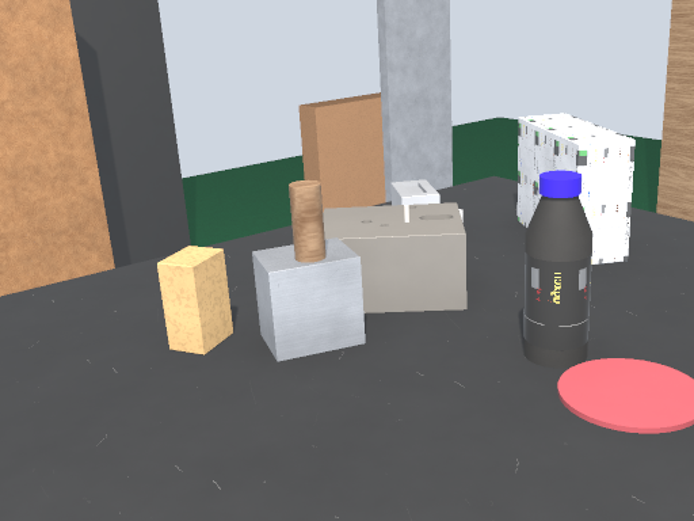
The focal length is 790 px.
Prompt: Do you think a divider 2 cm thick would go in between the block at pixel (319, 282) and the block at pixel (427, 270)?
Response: No.

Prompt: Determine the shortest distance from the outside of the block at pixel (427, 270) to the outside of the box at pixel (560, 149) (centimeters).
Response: 11 cm.

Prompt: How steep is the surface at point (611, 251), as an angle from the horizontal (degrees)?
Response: 90 deg.

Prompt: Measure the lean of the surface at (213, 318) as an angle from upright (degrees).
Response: 0 deg.

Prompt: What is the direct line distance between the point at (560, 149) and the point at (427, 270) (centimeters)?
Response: 21 cm.

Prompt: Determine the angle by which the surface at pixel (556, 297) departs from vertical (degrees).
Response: 0 deg.

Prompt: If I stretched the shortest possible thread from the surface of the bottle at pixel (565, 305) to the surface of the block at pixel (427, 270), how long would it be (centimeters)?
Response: 9 cm.

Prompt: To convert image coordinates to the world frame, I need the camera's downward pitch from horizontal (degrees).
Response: 19 deg.

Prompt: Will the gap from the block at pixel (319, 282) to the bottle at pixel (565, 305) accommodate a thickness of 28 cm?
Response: No.

